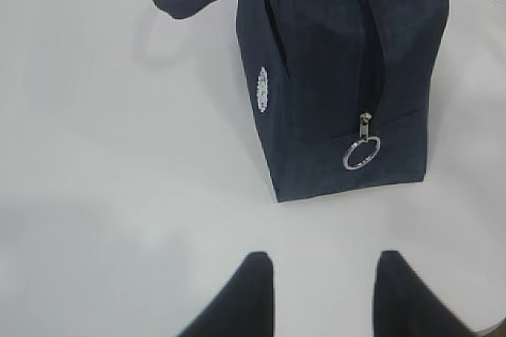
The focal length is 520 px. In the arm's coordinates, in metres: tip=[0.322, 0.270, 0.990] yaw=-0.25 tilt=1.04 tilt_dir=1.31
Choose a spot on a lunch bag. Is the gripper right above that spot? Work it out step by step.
Lunch bag: at (335, 42)
Where the gripper would land: below the image
Error right in the image: about 0.010 m
Error up in the image: about 0.187 m
Image right, in the arm's axes = (cos(yaw), sin(yaw)) = (cos(-0.25), sin(-0.25)) = (0.969, -0.247)
Image up, in the arm's axes = (-sin(yaw), cos(yaw)) = (0.247, 0.969)
Move = error right * image right + error up * image up = 0.010 * (0.969, -0.247) + 0.187 * (0.247, 0.969) = (0.056, 0.179) m
New position = tip + move = (0.322, 0.270) + (0.056, 0.179) = (0.378, 0.449) m
Distance to move = sqrt(0.056^2 + 0.179^2) = 0.188 m
Lined up (within 0.02 m)? 0.188 >= 0.02, so no
